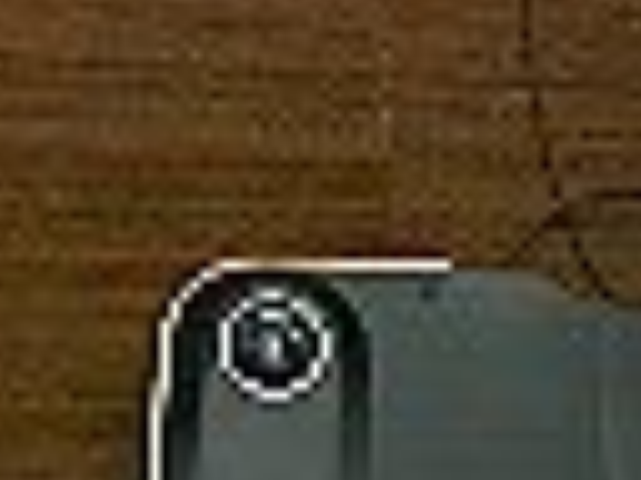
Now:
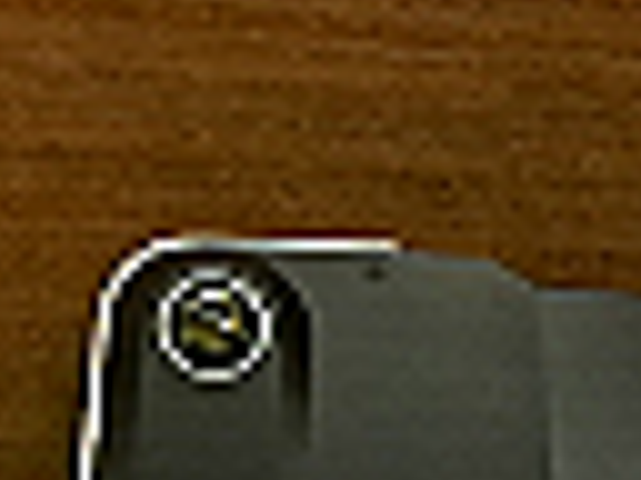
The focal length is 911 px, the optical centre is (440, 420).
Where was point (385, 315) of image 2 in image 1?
[439, 333]
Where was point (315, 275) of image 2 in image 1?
[373, 295]
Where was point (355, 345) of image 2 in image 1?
[410, 362]
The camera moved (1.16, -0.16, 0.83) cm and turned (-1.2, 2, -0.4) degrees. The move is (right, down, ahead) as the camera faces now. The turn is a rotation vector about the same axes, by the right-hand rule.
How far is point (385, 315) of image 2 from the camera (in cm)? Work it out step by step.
In image 1: (439, 333)
Lens distortion: small
With the camera's turn undone = (439, 333) rotated by (1.2, -2, 0.4) degrees = (408, 314)
Parallax in x = 408 - 385 = 23 px
Pixels from centre = 408 - 440 = -32 px
Depth = (focal length × move right - pixels from centre × move ahead) / parallax = (911 × 1.16 - (-32) × 0.83) / 23 = (1056.76 - (-26.56)) / 23 = 1083.32 / 23 = 47.1 cm
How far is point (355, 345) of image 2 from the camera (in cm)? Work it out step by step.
In image 1: (410, 362)
Lens distortion: small
With the camera's turn undone = (410, 362) rotated by (1.2, -2, 0.4) degrees = (379, 342)
Parallax in x = 379 - 355 = 24 px
Pixels from centre = 379 - 440 = -61 px
Depth = (focal length × move right - pixels from centre × move ahead) / parallax = (911 × 1.16 - (-61) × 0.83) / 24 = (1056.76 - (-50.63)) / 24 = 1107.39 / 24 = 46.1 cm
